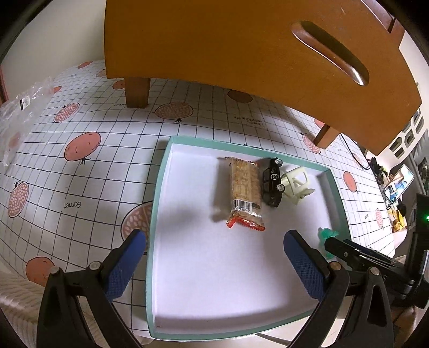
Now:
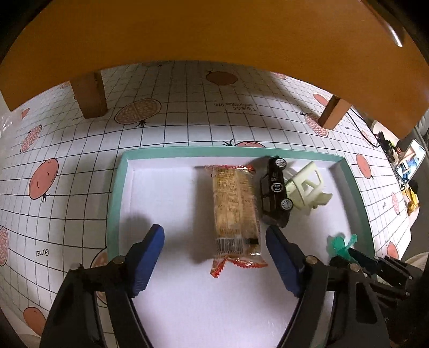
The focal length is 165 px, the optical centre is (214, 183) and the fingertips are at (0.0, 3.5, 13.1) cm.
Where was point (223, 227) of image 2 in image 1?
[238, 193]
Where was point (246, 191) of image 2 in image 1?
[253, 176]
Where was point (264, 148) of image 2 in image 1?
[268, 152]
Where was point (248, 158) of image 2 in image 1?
[256, 157]
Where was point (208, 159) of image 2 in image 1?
[228, 152]
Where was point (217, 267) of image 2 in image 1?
[231, 221]
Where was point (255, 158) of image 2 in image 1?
[261, 158]
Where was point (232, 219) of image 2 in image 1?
[244, 190]
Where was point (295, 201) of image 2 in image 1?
[287, 192]
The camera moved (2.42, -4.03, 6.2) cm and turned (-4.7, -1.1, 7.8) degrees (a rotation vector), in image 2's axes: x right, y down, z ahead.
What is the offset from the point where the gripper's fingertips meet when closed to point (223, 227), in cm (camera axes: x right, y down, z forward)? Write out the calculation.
Same point in image 1: (238, 193)
Lens distortion: small
With the camera's turn undone = (238, 193) rotated by (4.7, 1.1, -7.8) degrees = (241, 176)
Disparity in y = 176 − 227 = -51 px
Pixels from centre = 176 − 183 = -7 px
Depth = (focal length × move down − pixels from centre × move ahead) / disparity = (165 × (-4.03) − (-7) × 6.2) / (-51) = (-664.95 − (-43.4)) / (-51) = -621.55 / (-51) = 12.2 cm
Right of the camera = (x − centre x) × depth / focal length = (223 − 214) × 12.2 / 165 = 0.7 cm
Down from the camera = (y − centre y) × depth / focal length = (227 − 183) × 12.2 / 165 = 3.3 cm
From the fingertips = (right, down, depth) − fingertips = (0.7, 3.3, 12.2) − (0.0, 3.5, 13.1) = (0.7, -0.2, -0.9) cm
Between the fingers? yes
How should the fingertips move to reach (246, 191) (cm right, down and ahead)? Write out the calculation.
Same point in image 1: (253, 176)
Lens distortion: small
With the camera's turn undone = (253, 176) rotated by (4.7, 1.1, -7.8) degrees = (254, 157)
Disparity in y = 157 − 191 = -34 px
Pixels from centre = 157 − 183 = -26 px
Depth = (focal length × move down − pixels from centre × move ahead) / disparity = (165 × (-4.03) − (-26) × 6.2) / (-34) = (-664.95 − (-161.2)) / (-34) = -503.75 / (-34) = 14.8 cm
Right of the camera = (x − centre x) × depth / focal length = (246 − 214) × 14.8 / 165 = 2.9 cm
Down from the camera = (y − centre y) × depth / focal length = (191 − 183) × 14.8 / 165 = 0.7 cm
From the fingertips = (right, down, depth) − fingertips = (2.9, 0.7, 14.8) − (0.0, 3.5, 13.1) = (2.9, -2.8, 1.7) cm
Between the fingers? no
